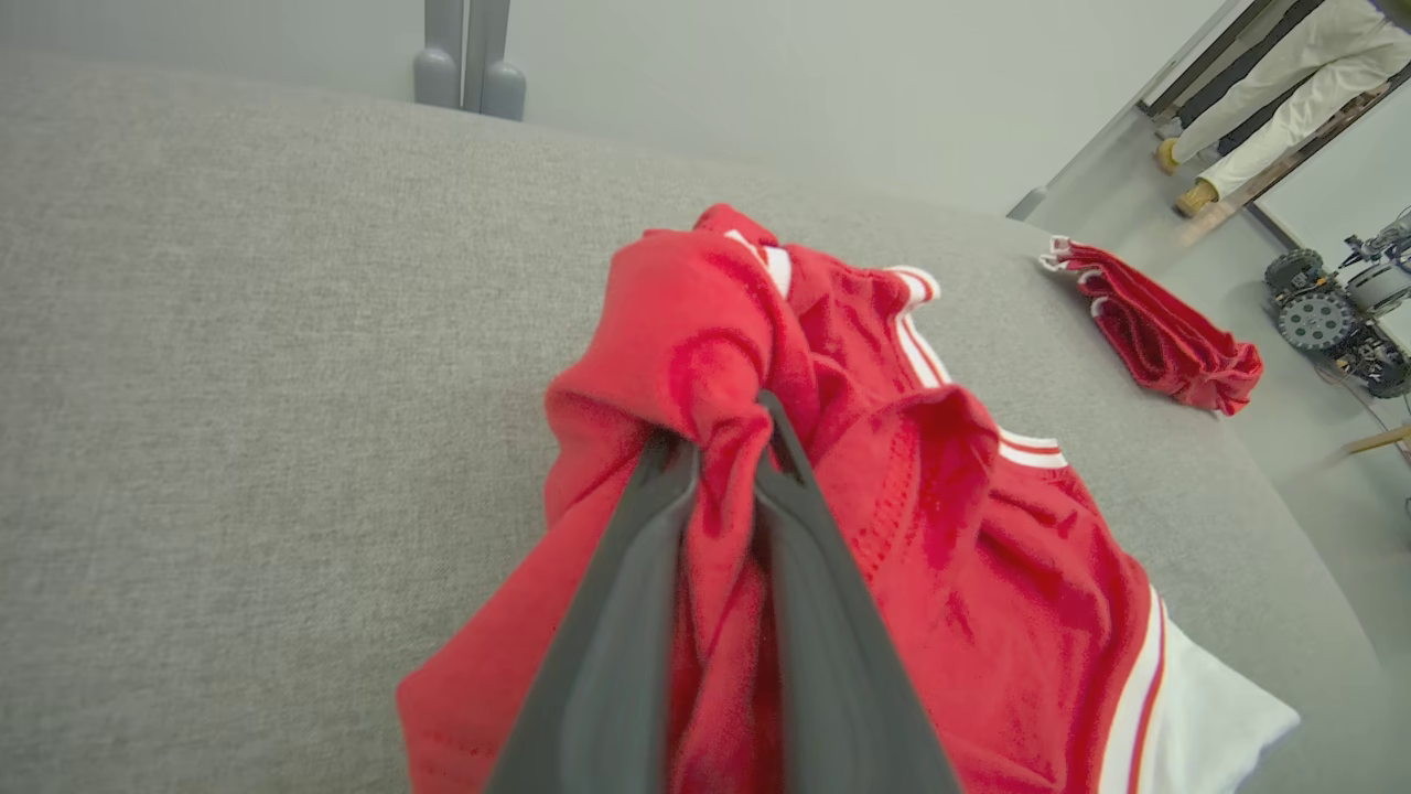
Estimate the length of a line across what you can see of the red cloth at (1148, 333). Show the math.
Physical size ≈ 15.7 cm
Opposite edges: (1079, 289), (1249, 398)
Size in the image = √((1249 - 1079)² + (398 - 289)²) = 202 px
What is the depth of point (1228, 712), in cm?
21.3
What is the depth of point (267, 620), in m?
0.132
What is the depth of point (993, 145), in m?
0.863
